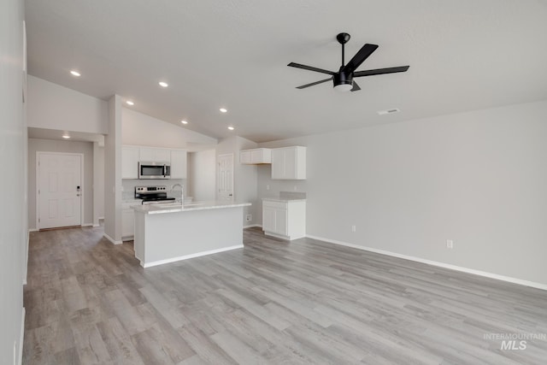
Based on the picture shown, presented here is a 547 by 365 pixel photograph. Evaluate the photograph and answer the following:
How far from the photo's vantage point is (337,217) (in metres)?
5.86

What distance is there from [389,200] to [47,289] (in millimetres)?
5334

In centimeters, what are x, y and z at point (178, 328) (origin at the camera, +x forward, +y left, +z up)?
(260, 91, -139)

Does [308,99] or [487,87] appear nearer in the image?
[487,87]

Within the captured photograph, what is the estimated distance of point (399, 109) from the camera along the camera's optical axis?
14.4 ft

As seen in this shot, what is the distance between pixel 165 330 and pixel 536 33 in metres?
4.37

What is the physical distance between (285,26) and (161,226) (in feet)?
11.3

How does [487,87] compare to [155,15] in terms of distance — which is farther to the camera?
[487,87]

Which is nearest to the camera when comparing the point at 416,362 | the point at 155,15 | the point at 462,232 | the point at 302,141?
the point at 416,362

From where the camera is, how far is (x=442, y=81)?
3443mm

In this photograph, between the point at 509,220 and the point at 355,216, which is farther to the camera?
the point at 355,216

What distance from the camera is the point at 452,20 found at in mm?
2457

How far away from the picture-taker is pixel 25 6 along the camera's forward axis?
3059 millimetres

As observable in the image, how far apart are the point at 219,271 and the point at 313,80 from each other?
313cm

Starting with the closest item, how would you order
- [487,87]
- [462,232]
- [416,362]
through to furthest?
[416,362], [487,87], [462,232]

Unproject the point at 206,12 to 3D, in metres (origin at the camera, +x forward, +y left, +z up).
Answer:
(2.75, 0.67, 1.71)

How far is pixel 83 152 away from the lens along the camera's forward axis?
7652 millimetres

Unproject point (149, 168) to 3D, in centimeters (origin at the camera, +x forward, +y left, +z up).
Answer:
(658, 299, 33)

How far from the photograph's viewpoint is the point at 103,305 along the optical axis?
3.03 metres

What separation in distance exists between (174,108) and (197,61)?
239 centimetres

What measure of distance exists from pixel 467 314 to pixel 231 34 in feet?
13.0

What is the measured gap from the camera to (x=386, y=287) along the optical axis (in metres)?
3.58

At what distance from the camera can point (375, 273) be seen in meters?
4.12
